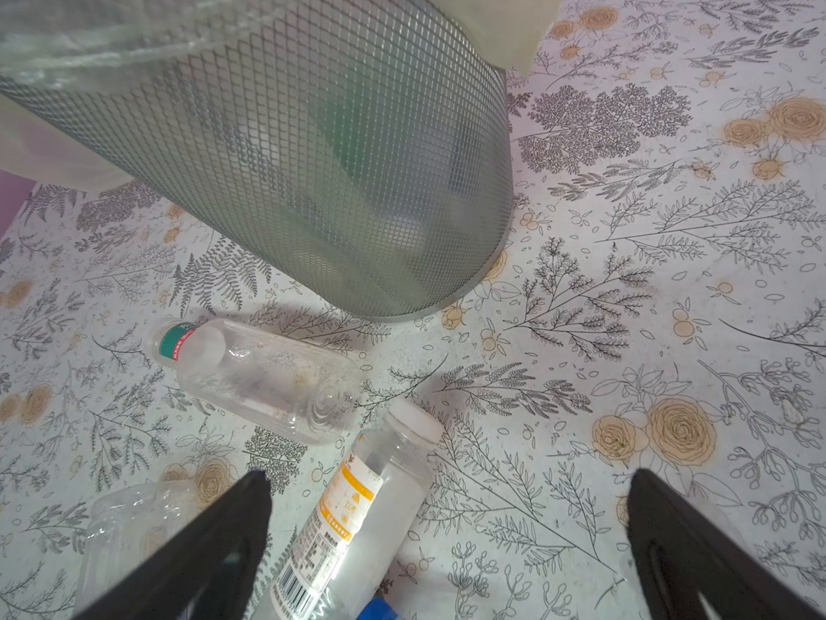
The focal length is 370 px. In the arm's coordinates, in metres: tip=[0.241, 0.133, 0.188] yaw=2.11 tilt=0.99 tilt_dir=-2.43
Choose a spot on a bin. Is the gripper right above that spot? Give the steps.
Bin: pixel (298, 163)
Where the gripper would land: (517, 500)
Error right in the picture ≈ -0.062 m
Error up in the picture ≈ 0.111 m
Picture right, in the arm's axes = (cos(yaw), sin(yaw)) = (cos(2.11), sin(2.11)) = (-0.513, 0.858)
Picture up, in the arm's axes = (-sin(yaw), cos(yaw)) = (-0.858, -0.513)
Move = error right × picture right + error up × picture up = -0.062 × (-0.513, 0.858) + 0.111 × (-0.858, -0.513) = (-0.063, -0.110) m
Target = tip + move = (0.241, 0.133) + (-0.063, -0.110) = (0.178, 0.023) m
Distance to move = √((-0.063)² + (-0.110)²) = 0.127 m
Lined up (within 0.02 m)? 0.127 ≥ 0.02, so no
